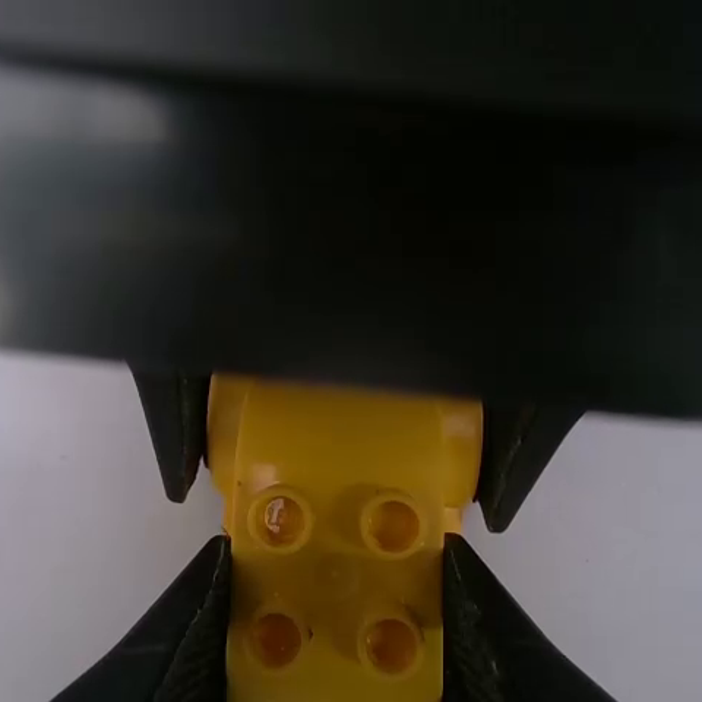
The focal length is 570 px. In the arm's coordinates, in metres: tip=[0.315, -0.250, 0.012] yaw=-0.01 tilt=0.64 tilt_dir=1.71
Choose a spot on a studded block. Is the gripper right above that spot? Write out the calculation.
Studded block: at (338, 593)
Where the gripper would land: (323, 563)
Error right in the image ≈ 0.004 m
Error up in the image ≈ -0.001 m
Image right, in the arm's axes = (cos(yaw), sin(yaw)) = (cos(-0.01), sin(-0.01)) = (1.000, -0.010)
Image up, in the arm's axes = (-sin(yaw), cos(yaw)) = (0.010, 1.000)
Move = error right × image right + error up × image up = 0.004 × (1.000, -0.010) + (-0.001) × (0.010, 1.000) = (0.004, -0.001) m
New position = tip + move = (0.315, -0.250) + (0.004, -0.001) = (0.319, -0.251) m
Length of the move = √(0.004² + (-0.001)²) = 0.004 m
Lined up (within 0.02 m)? 0.004 < 0.02, so yes
